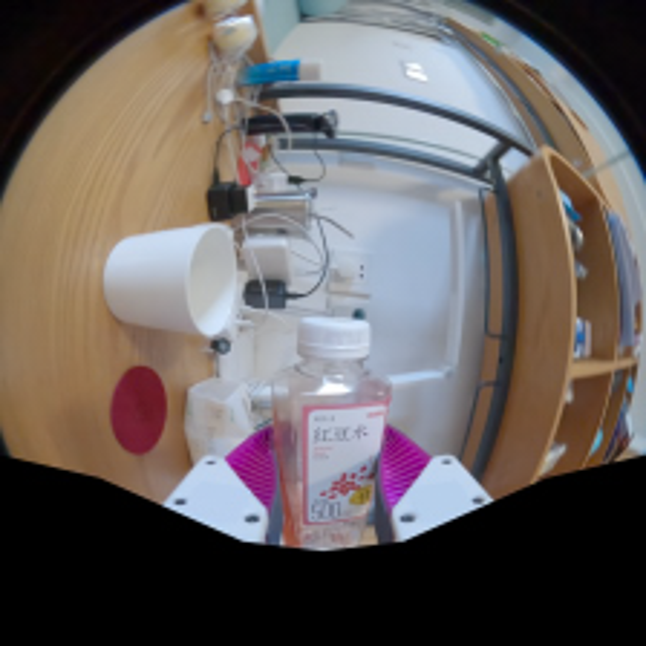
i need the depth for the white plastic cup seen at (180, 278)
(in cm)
About 11.9 centimetres.
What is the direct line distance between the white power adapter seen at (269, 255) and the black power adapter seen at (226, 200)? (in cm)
I'd say 10.9 centimetres.
